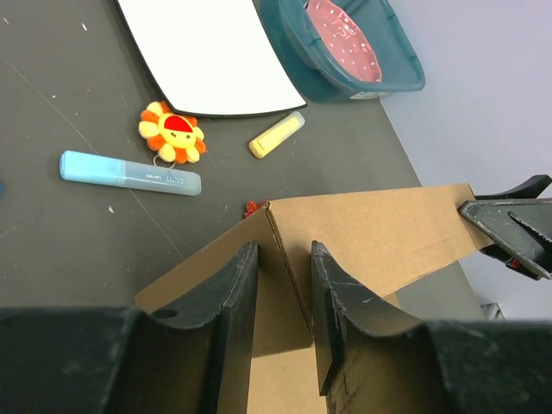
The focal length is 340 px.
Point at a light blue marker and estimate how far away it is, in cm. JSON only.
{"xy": [81, 167], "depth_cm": 25.7}
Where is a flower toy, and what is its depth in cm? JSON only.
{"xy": [173, 135], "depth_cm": 31.8}
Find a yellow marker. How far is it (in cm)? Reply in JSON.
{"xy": [274, 135], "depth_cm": 41.9}
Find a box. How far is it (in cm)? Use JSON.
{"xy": [390, 237], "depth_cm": 20.1}
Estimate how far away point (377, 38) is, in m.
0.716
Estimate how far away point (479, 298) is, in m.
0.722
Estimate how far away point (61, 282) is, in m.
0.239
